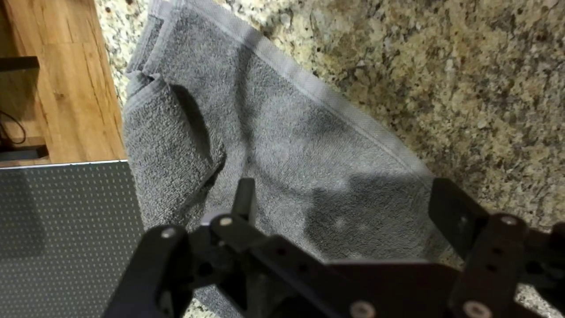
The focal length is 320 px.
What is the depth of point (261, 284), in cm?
9.6
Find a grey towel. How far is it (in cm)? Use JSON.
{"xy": [283, 128], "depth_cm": 33.8}
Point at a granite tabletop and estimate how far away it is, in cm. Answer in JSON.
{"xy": [446, 70], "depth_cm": 32.5}
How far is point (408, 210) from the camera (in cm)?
34.6
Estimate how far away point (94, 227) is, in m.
1.340
